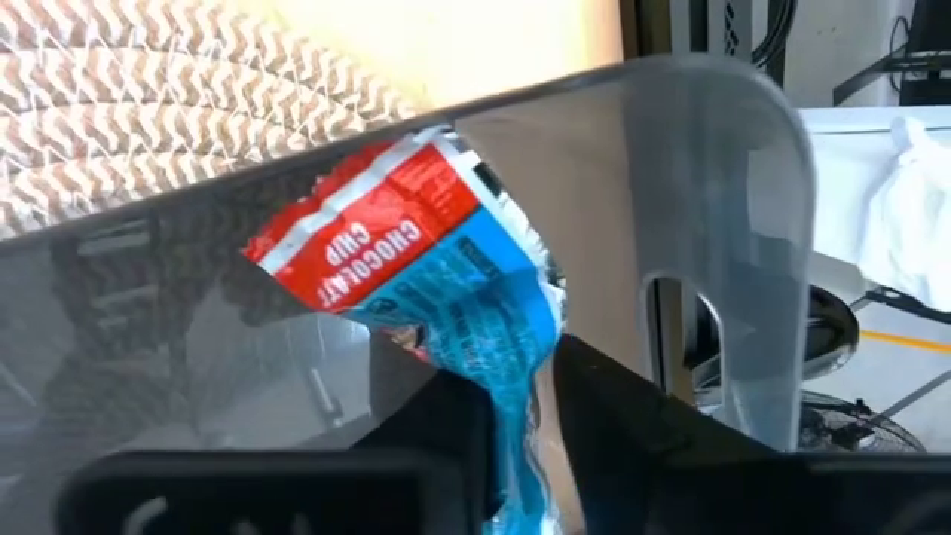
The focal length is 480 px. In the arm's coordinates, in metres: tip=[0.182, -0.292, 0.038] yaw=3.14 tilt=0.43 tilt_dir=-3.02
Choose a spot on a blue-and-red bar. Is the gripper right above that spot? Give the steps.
Blue-and-red bar: at (416, 283)
Where the gripper would land: (459, 297)
Error right in the picture: about -0.028 m
Error up in the picture: about 0.024 m
Picture right, in the arm's axes = (cos(yaw), sin(yaw)) = (cos(3.14), sin(3.14)) = (-1.000, 0.002)
Picture up, in the arm's axes = (-sin(yaw), cos(yaw)) = (-0.002, -1.000)
Move = error right * picture right + error up * picture up = -0.028 * (-1.000, 0.002) + 0.024 * (-0.002, -1.000) = (0.028, -0.024) m
Goal = tip + move = (0.182, -0.292) + (0.028, -0.024) = (0.210, -0.316) m
Distance to move = sqrt(0.028^2 + (-0.024)^2) = 0.037 m
Lined up (within 0.02 m)? 0.037 >= 0.02, so no
